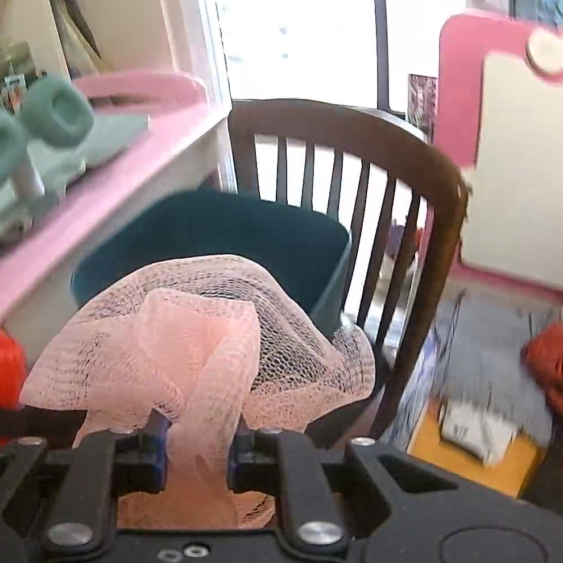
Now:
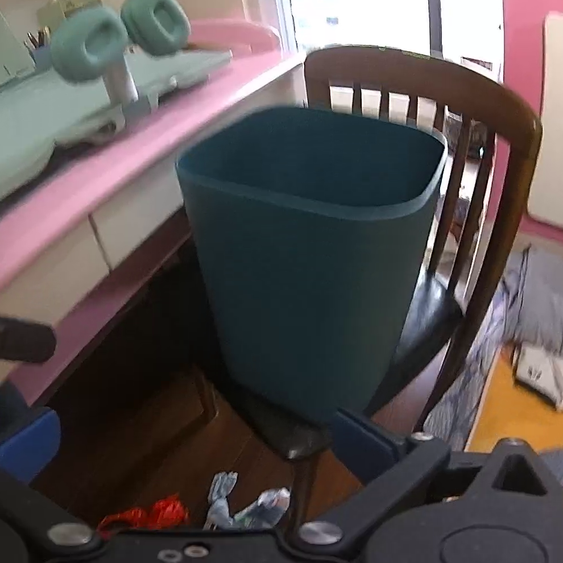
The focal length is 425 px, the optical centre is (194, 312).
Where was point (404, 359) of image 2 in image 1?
[324, 423]
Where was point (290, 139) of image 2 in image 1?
[198, 222]
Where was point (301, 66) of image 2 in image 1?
[224, 121]
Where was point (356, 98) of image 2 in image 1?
[281, 153]
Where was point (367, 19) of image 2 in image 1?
[312, 40]
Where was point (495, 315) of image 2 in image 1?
[425, 366]
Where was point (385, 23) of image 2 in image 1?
[331, 43]
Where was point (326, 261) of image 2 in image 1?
hidden
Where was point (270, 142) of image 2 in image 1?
[178, 228]
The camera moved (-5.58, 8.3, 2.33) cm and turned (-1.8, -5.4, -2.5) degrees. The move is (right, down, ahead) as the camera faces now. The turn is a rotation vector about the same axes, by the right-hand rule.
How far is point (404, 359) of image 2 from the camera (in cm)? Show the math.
Same point in image 1: (324, 423)
Lens distortion: too large to triangulate
Depth by eye ≈ 51.7 cm
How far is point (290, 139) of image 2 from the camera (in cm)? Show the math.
Same point in image 1: (198, 222)
Lens distortion: too large to triangulate
Depth by eye ≈ 45.2 cm
